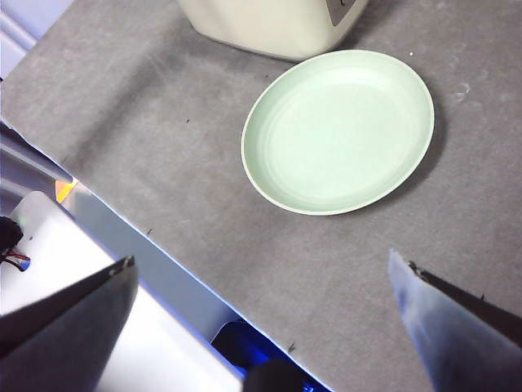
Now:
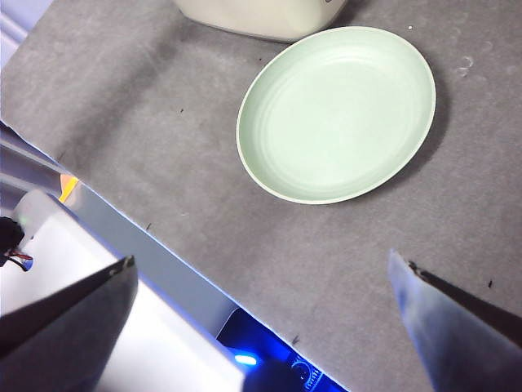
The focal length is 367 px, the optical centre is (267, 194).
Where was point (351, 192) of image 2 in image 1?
[351, 205]
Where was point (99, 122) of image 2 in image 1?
[104, 128]
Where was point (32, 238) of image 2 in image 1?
[31, 238]
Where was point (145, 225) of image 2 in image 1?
[146, 231]
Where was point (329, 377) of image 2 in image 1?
[324, 385]
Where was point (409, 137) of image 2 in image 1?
[408, 155]
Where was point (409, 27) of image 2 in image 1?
[410, 53]
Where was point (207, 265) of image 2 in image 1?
[206, 272]
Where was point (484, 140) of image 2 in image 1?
[478, 161]
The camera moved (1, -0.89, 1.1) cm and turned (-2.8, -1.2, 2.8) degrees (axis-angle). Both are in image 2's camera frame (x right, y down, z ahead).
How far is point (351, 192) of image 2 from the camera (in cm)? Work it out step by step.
In image 1: (351, 205)
Lens distortion: small
Corrected for the turn = (351, 205) rotated by (2.8, 1.2, -2.8) degrees = (359, 183)
Parallax in y = 183 - 192 = -9 px, too small to triangulate
Estimated depth ≈ 34.1 cm
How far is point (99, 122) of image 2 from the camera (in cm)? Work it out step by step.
In image 1: (104, 128)
Lens distortion: small
Corrected for the turn = (104, 128) rotated by (2.8, 1.2, -2.8) degrees = (108, 118)
Parallax in x = 108 - 99 = 9 px, too small to triangulate
Estimated depth ≈ 53.8 cm
